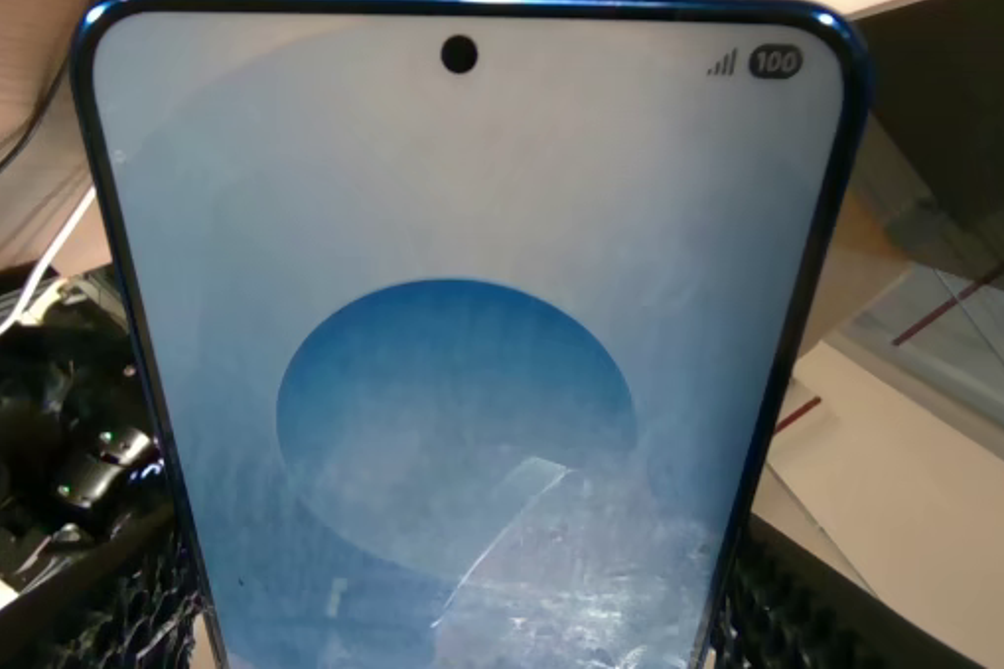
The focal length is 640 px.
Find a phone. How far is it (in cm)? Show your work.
Pixel: (468, 202)
Edge pixels: (134, 326), (797, 337)
Apparent size = √((797 - 134)² + (337 - 326)²) = 663 px
Actual size ≈ 7.6 cm
Depth = focal length · actual size / apparent size = 640 · 7.6 / 663 = 7.3 cm
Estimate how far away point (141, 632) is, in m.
0.078
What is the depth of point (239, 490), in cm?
8.3
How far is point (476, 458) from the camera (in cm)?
8.0
